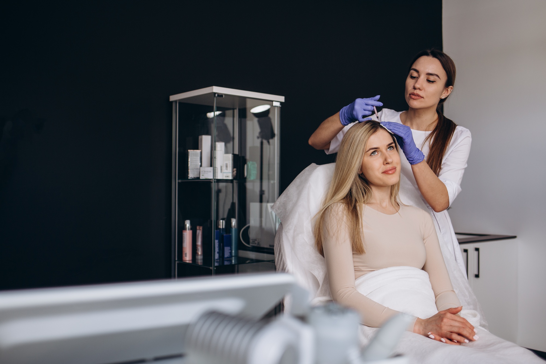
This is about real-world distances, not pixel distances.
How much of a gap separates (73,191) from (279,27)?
1.79m

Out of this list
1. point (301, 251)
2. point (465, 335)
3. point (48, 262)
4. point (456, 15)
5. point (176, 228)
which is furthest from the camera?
point (456, 15)

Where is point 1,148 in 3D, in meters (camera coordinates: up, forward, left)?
(0.15, 2.04, 1.24)

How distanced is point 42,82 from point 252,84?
129cm

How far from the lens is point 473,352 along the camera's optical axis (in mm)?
1188

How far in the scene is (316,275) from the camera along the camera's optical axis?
1736mm

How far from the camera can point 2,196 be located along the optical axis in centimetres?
204

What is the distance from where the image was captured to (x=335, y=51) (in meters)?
3.49

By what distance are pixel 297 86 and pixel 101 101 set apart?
4.65 feet

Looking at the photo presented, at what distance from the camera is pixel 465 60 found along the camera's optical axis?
3900mm

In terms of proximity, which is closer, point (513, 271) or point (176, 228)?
point (176, 228)

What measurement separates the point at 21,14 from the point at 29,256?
45.2 inches

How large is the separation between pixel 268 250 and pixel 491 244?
1723 millimetres

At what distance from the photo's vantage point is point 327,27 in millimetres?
3436

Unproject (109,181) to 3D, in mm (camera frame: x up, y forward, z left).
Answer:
(1, 2371, 869)

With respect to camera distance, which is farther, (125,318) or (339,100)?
(339,100)

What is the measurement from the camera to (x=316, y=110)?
3346 millimetres

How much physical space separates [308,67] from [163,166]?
1.38 metres

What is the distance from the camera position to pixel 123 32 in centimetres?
243

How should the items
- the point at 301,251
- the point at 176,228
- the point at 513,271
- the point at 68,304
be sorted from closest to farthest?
the point at 68,304 → the point at 301,251 → the point at 176,228 → the point at 513,271

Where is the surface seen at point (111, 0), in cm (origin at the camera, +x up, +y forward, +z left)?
(97, 240, 87)

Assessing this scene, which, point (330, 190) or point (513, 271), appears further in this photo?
point (513, 271)

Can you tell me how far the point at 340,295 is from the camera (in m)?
1.55
